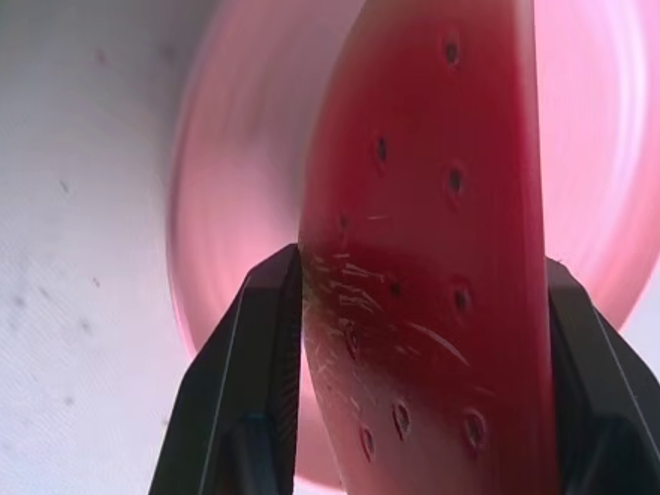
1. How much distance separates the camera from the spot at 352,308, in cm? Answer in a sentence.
The depth of the spot at 352,308 is 11.3 cm.
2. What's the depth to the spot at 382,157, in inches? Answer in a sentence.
Along the camera's viewing axis, the spot at 382,157 is 3.8 in out.
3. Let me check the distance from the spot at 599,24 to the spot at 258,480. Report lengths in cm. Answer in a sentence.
The spot at 599,24 and the spot at 258,480 sit about 16.1 cm from each other.
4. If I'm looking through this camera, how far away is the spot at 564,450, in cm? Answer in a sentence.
The spot at 564,450 lies at roughly 8.5 cm from the camera.
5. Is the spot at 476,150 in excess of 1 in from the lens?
yes
